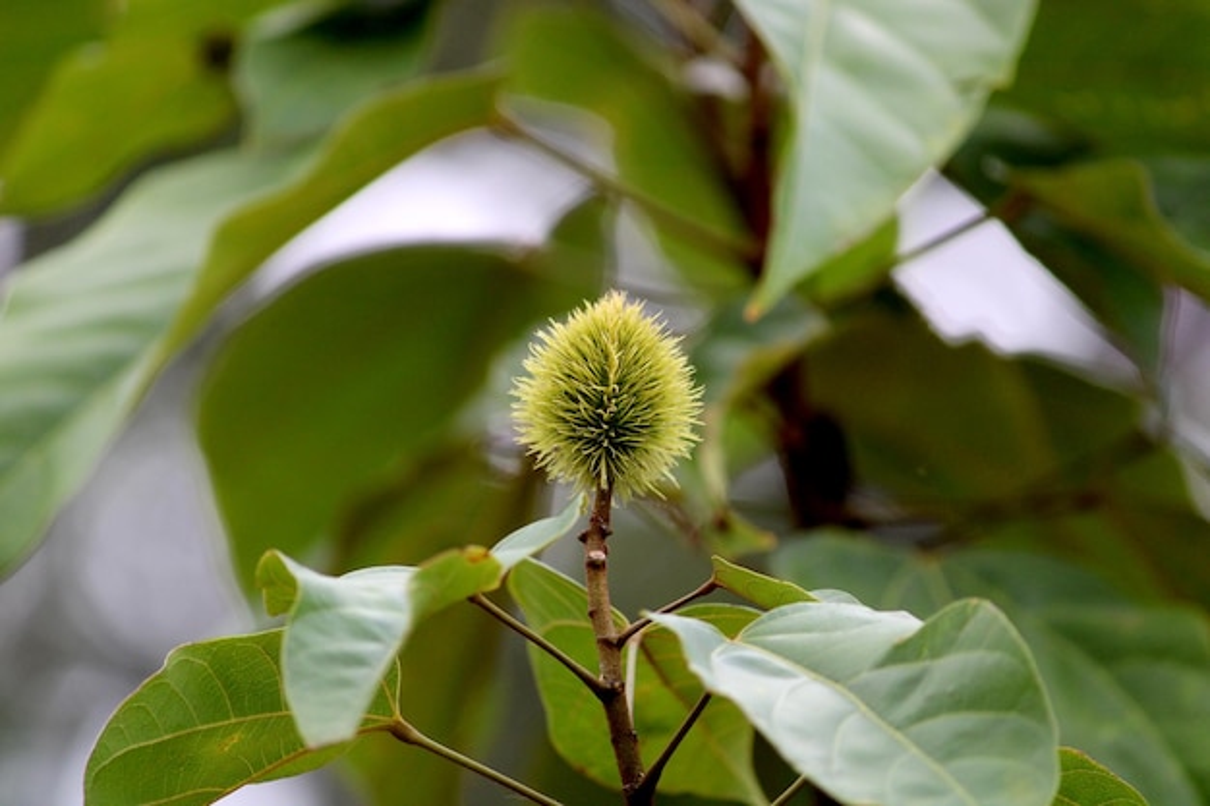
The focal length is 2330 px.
the plant stem at (627, 192) measured length - 0.092 meters
width (the plant stem at (627, 192)) - 0.004 meters
the spiky green seed pod at (607, 399) est. width - 0.041 meters
nearer of the spiky green seed pod at (607, 399) and the plant stem at (627, 192) - the spiky green seed pod
